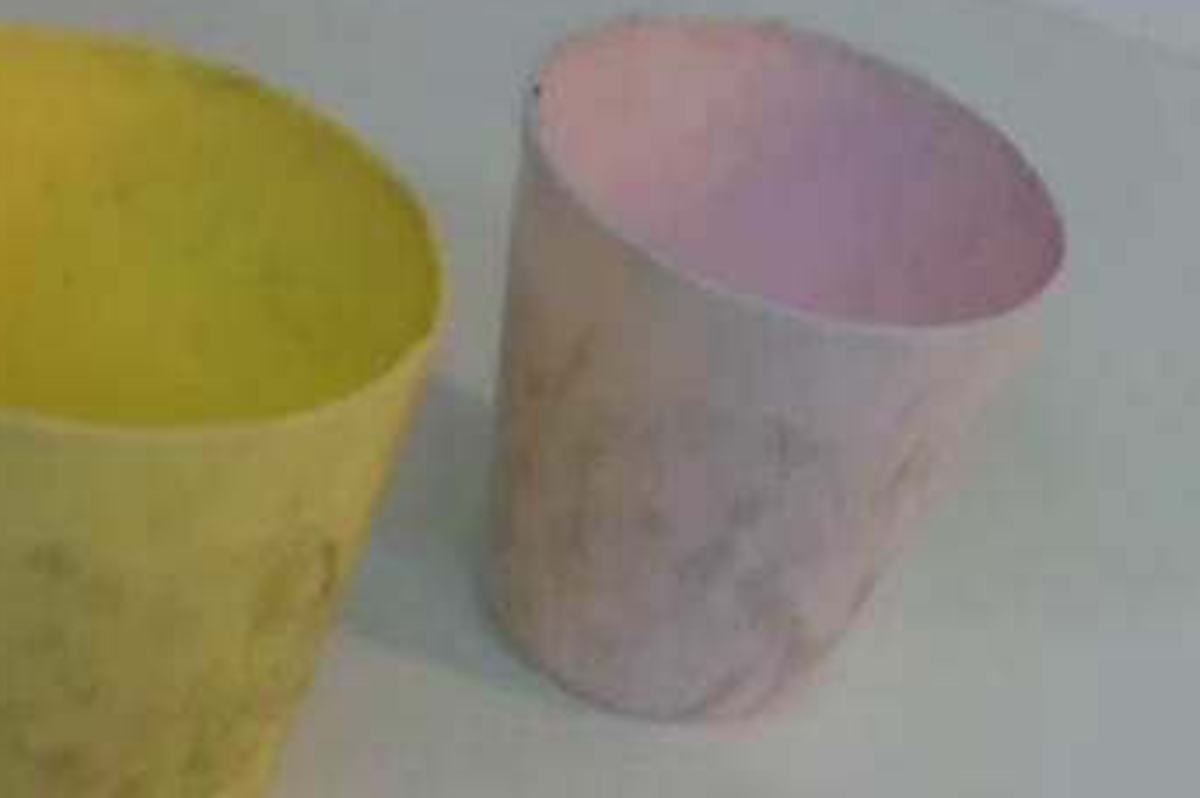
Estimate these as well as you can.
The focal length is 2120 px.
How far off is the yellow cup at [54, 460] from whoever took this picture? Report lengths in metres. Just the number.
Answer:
0.244
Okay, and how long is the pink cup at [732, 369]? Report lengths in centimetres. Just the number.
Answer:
12.0
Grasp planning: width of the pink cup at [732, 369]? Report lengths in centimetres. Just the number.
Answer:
8.0
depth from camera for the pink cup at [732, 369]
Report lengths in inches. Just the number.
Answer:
12.3
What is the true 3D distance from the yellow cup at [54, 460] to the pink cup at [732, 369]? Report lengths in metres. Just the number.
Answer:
0.104
